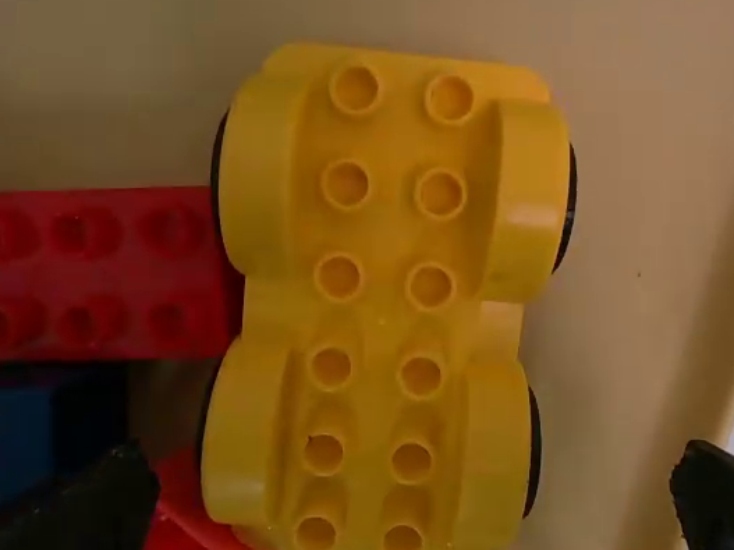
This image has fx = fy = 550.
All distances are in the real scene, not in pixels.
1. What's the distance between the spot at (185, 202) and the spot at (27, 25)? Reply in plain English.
0.057 m
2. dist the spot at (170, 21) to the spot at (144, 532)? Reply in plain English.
I get 0.099 m.
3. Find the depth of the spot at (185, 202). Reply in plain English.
Depth: 0.100 m.
